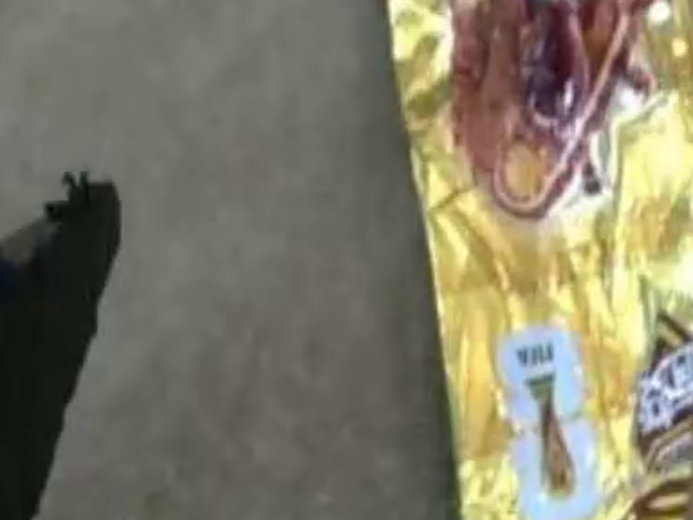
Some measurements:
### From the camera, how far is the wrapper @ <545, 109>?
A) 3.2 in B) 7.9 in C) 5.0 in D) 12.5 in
B

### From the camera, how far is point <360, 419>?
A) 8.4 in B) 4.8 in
A

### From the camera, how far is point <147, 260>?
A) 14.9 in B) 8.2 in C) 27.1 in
B

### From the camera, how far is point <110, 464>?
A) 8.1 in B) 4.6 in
A

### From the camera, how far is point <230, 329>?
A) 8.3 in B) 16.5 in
A

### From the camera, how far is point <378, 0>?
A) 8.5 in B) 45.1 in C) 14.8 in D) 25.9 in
A

